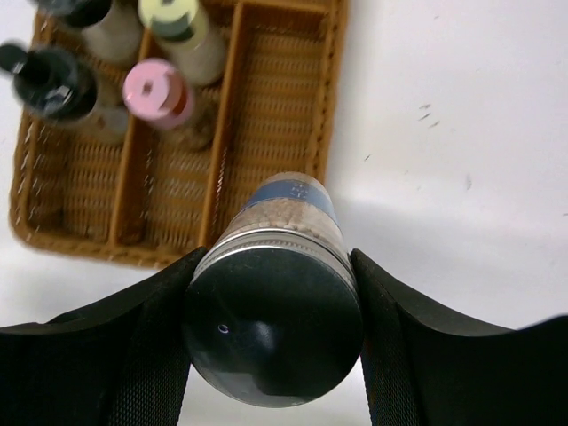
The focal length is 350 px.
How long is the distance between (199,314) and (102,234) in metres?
0.332

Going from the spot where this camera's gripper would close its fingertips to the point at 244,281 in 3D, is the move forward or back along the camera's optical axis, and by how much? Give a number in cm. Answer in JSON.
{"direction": "back", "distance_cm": 4.7}

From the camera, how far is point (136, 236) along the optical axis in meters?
0.368

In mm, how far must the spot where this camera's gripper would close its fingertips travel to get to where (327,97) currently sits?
225

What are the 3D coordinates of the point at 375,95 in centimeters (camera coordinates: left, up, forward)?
(-9.5, 12.9, 39.1)

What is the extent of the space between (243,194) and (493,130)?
0.953 ft

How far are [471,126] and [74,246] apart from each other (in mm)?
435

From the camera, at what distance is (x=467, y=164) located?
39.1 cm

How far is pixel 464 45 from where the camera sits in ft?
1.283

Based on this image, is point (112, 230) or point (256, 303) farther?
point (112, 230)

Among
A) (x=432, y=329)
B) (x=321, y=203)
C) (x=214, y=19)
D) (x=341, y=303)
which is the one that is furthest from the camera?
(x=214, y=19)

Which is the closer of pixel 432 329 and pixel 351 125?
pixel 432 329

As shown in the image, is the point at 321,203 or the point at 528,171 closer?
the point at 321,203

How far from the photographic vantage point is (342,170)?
0.391m

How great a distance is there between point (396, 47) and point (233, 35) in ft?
0.604

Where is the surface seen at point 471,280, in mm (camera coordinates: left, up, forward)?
(-204, -79, 392)

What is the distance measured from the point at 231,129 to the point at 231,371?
29.5 centimetres

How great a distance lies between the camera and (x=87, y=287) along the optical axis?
0.390m

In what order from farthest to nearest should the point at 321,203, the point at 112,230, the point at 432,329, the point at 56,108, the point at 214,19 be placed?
1. the point at 214,19
2. the point at 112,230
3. the point at 56,108
4. the point at 321,203
5. the point at 432,329

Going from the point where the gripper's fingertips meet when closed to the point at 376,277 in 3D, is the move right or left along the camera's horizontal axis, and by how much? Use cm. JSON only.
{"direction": "right", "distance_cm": 3.2}

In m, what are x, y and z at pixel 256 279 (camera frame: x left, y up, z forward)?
(0.010, -0.020, 0.102)

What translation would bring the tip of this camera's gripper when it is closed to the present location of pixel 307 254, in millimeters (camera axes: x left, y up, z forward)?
(-10, 6, -48)

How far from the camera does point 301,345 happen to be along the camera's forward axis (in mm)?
104

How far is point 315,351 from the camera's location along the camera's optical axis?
10.5cm

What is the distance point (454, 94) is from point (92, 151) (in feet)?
1.345

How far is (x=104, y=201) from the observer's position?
383 millimetres

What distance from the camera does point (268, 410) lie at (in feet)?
1.286
